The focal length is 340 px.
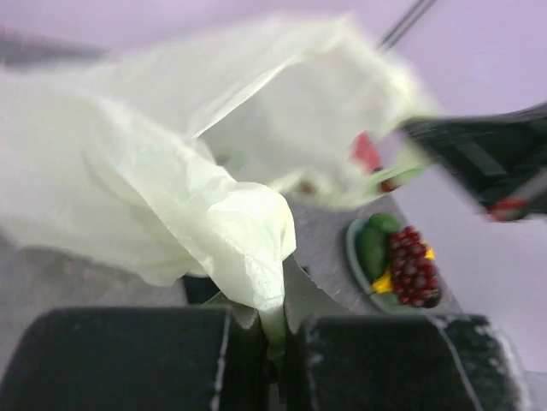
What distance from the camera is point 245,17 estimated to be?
64.4cm

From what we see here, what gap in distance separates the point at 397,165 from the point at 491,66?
649mm

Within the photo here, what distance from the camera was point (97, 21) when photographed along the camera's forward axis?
0.529 meters

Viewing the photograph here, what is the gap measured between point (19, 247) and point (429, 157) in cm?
40.7

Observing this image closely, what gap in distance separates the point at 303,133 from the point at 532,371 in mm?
817

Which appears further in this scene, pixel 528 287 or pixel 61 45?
pixel 528 287

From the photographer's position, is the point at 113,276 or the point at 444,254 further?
the point at 444,254

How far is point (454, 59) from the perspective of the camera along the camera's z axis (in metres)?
0.779

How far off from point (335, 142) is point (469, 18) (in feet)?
2.285

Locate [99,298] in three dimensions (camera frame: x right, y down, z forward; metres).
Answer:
(-0.198, 0.101, 0.367)

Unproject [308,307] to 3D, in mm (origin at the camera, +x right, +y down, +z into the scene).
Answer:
(7, 24, 80)

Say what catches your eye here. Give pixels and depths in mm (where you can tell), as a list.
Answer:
- bag (248,248)
- green fruit (373,248): 616 mm
- round plate (350,244): 641 mm

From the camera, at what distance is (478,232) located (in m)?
0.778

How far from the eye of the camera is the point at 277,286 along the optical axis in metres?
0.093

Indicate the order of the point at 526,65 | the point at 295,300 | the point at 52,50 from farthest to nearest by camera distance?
the point at 526,65
the point at 52,50
the point at 295,300

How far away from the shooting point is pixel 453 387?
2.9 cm

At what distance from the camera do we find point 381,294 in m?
0.615

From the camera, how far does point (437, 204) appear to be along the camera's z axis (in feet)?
2.746
